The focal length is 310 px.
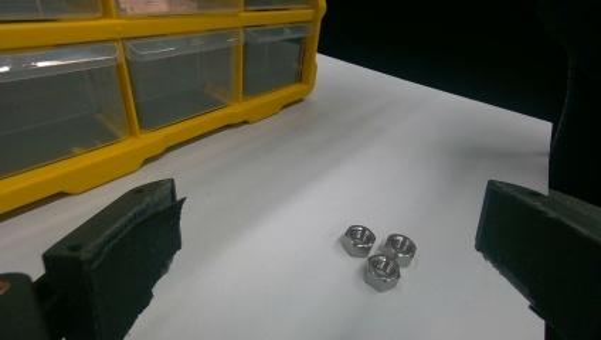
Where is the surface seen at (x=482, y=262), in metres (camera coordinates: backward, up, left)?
(-0.236, -0.072, -0.141)

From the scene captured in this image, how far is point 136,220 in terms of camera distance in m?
0.073

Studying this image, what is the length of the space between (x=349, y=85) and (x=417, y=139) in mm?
180

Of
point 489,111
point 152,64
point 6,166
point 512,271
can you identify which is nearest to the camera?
point 512,271

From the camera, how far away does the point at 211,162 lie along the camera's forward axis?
296 mm

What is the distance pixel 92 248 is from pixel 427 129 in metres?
0.426

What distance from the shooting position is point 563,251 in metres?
0.068

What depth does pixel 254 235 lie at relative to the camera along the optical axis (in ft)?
0.749

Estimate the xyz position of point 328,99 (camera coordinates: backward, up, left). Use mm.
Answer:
(-462, 106, -41)

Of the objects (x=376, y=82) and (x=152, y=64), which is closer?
(x=152, y=64)

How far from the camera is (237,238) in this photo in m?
0.224

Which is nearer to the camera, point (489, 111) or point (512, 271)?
point (512, 271)

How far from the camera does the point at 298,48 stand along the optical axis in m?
0.399

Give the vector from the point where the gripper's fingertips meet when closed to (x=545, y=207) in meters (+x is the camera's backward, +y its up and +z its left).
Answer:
(0.040, -0.002, -0.049)

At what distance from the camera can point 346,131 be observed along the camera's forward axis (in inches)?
15.25

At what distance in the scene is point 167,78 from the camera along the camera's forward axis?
0.890 feet

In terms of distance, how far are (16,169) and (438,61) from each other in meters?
1.093

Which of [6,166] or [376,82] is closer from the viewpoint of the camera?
[6,166]

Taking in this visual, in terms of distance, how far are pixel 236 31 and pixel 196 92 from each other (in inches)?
2.78

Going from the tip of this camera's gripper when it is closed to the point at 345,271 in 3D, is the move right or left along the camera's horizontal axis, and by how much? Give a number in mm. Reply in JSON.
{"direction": "right", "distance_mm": 21}

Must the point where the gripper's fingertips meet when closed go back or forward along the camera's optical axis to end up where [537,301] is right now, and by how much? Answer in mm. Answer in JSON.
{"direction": "back", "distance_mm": 39}

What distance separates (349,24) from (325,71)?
1.981ft

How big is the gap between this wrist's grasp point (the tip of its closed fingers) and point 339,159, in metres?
0.221

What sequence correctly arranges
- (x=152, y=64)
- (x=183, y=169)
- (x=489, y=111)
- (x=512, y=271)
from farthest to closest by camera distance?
(x=489, y=111) → (x=183, y=169) → (x=152, y=64) → (x=512, y=271)

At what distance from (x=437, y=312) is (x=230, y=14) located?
0.296 meters

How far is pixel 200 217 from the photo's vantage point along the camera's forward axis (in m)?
0.236

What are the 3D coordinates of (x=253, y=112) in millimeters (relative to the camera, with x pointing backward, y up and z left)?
(-360, 67, 56)
